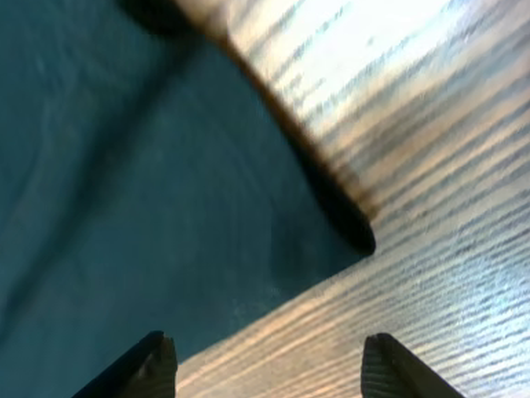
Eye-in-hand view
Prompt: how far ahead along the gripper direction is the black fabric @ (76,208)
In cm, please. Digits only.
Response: 9.4

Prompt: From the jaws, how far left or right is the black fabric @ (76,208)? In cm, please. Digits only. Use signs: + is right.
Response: -8.0

